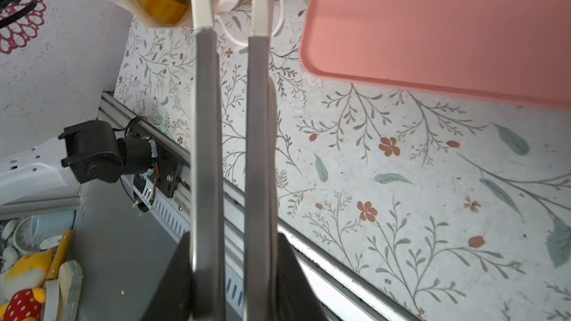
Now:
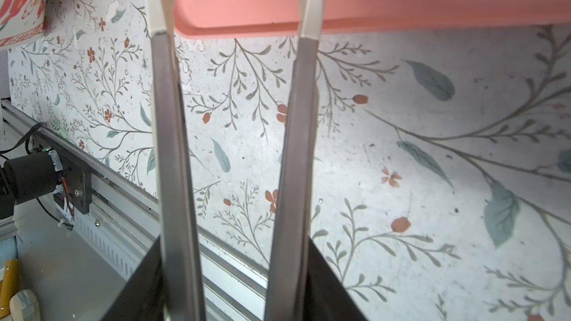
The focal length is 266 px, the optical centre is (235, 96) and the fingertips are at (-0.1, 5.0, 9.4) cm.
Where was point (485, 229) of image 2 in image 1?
[547, 252]
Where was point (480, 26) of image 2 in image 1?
[553, 109]
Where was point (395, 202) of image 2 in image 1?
[474, 223]
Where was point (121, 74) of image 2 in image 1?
[238, 92]
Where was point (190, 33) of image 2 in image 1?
[315, 73]
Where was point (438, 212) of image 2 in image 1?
[509, 235]
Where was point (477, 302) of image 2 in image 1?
[537, 311]
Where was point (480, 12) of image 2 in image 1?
[552, 101]
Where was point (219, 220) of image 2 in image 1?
[308, 220]
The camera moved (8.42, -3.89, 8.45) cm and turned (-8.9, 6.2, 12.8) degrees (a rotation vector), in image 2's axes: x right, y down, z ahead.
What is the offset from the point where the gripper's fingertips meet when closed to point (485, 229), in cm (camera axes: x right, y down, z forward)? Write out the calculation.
In image 1: (547, 252)
Lens distortion: small
With the camera's turn undone = (547, 252) rotated by (8.9, -6.2, -12.8) degrees = (491, 131)
Parallax in y = 131 - 229 = -98 px
Pixels from centre = 131 - 96 = 35 px
Depth = (focal length * move down - pixels from centre * move ahead) / parallax = (266 * (-3.89) - 35 * 8.45) / (-98) = (-1034.74 - 295.75) / (-98) = -1330.49 / (-98) = 13.6 cm
Right of the camera ~ 12.8 cm
Down from the camera ~ 6.4 cm
Offset = (right, down, depth) - fingertips = (12.8, 6.4, 13.6) - (-0.1, 5.0, 9.4) = (12.9, 1.4, 4.2) cm
Would the fingertips close on that exact spot? no
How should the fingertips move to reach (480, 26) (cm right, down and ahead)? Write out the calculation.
In image 1: (553, 109)
Lens distortion: small, but non-square pixels can throw off triangulation
Depth ~ 11.7 cm
Right of the camera ~ 10.8 cm
Down from the camera ~ -2.9 cm
Offset = (right, down, depth) - fingertips = (10.8, -2.9, 11.7) - (-0.1, 5.0, 9.4) = (10.9, -7.9, 2.3) cm
Would the fingertips close on that exact spot? no
